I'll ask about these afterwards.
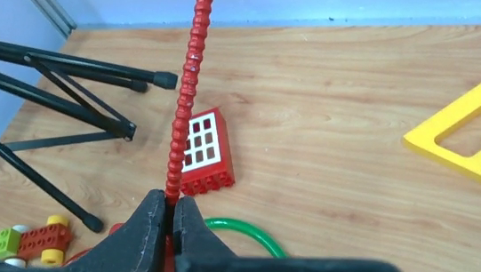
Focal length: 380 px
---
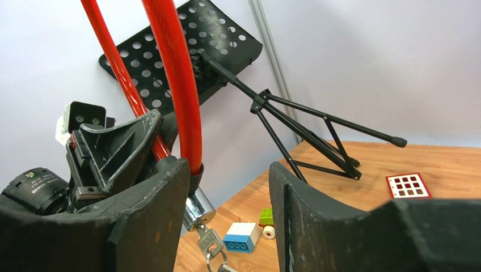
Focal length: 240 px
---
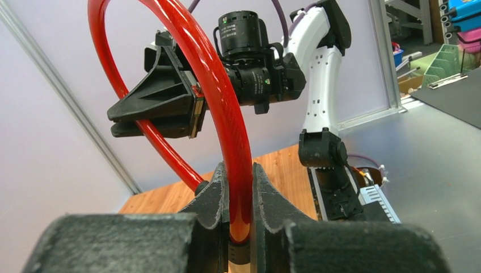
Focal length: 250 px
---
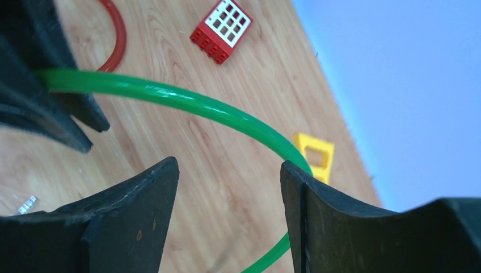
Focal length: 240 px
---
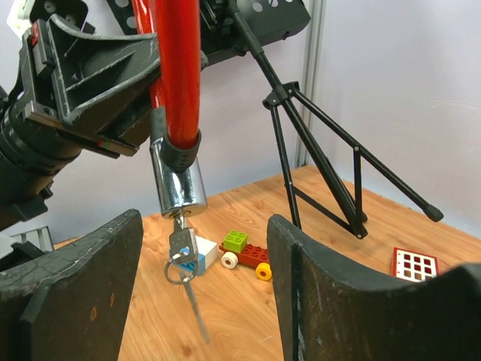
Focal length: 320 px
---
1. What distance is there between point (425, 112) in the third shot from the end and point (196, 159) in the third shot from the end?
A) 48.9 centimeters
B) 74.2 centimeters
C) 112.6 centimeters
B
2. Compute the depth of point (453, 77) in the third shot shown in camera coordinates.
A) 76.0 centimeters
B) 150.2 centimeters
A
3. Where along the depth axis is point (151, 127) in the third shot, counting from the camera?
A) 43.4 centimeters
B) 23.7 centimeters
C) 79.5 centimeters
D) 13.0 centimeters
B
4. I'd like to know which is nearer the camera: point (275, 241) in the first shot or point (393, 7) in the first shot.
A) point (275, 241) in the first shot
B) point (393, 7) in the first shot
A
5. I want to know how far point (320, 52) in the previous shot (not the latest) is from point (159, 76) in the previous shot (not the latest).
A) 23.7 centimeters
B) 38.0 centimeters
B
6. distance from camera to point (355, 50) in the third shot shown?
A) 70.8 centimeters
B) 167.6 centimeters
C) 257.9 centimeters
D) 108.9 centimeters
A
